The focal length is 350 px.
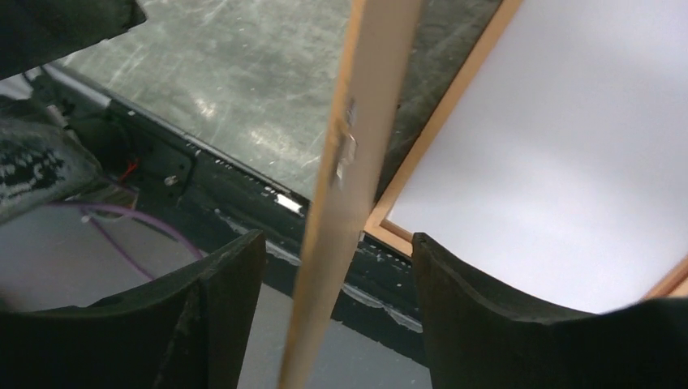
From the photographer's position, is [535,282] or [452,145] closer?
[452,145]

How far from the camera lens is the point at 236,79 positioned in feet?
1.24

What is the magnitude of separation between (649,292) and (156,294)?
0.50 meters

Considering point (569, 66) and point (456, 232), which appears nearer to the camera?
point (569, 66)

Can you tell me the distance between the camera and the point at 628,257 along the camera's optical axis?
385 mm

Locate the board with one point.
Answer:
(357, 121)

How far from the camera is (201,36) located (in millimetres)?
368

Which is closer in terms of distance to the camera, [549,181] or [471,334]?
[471,334]

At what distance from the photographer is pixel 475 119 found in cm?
36.0

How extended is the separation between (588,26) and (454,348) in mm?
363

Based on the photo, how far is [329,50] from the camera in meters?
0.36

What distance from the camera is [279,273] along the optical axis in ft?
1.44

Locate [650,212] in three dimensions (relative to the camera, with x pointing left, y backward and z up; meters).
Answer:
(-0.316, -0.367, -0.021)

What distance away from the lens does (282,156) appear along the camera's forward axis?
39.7 cm

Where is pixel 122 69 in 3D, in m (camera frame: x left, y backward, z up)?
(0.255, -0.389, 0.138)

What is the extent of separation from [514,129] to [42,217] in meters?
0.59

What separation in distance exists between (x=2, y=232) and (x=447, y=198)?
587 mm

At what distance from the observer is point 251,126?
1.284 feet
